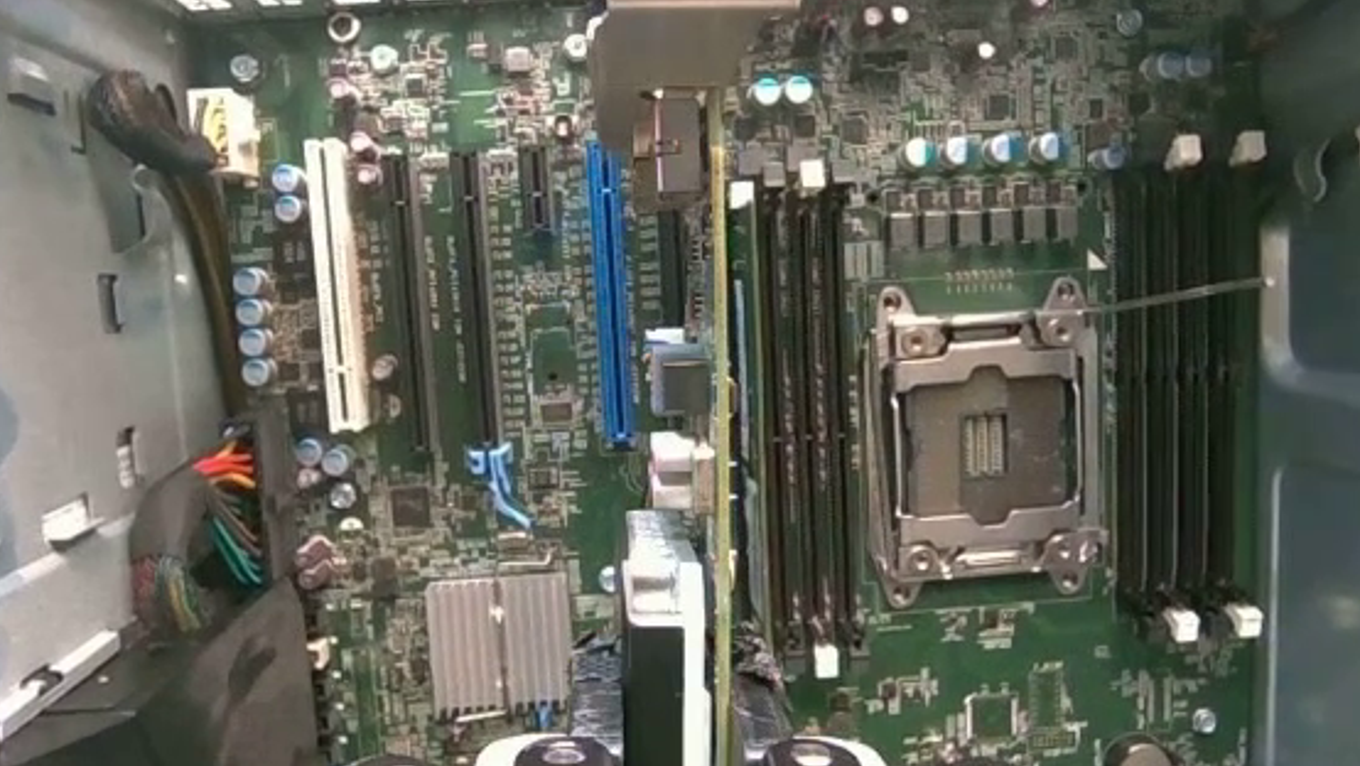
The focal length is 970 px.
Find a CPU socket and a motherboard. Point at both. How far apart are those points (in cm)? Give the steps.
CPU socket: pixel (983, 403), depth: about 30.5 cm
Motherboard: pixel (995, 497), depth: about 30.8 cm
Gap across the image: about 3.0 cm
Depth gap = 30.8 - 30.5 = 0.3 cm
Distance = sqrt(gap across the image^2 + depth gap^2) = sqrt(3.0^2 + 0.3^2) = 3.0 cm
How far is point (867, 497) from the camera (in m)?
0.307
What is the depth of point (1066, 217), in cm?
29.9
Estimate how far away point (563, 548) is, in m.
0.307
